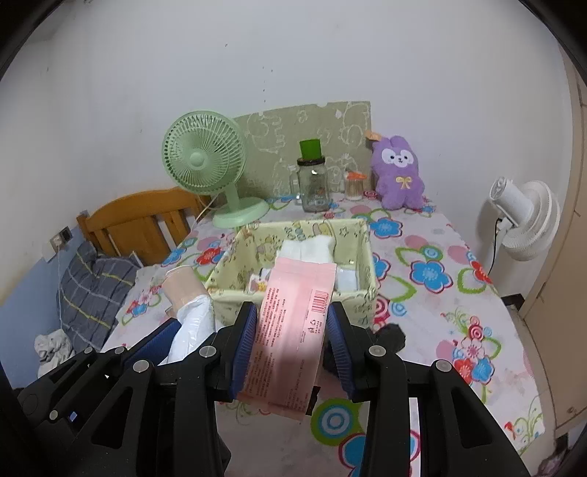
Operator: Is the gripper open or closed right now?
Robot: Partly open, around a pink item
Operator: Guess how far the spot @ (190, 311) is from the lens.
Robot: ~12.5 cm
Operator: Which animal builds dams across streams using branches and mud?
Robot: Beavers build dams across streams using branches and mud.
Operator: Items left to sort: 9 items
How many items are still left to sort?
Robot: There are 9 items left to sort.
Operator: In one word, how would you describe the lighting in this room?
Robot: Bright
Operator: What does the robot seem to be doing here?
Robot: It seems to be moving a flat pink item near an open box on the table.
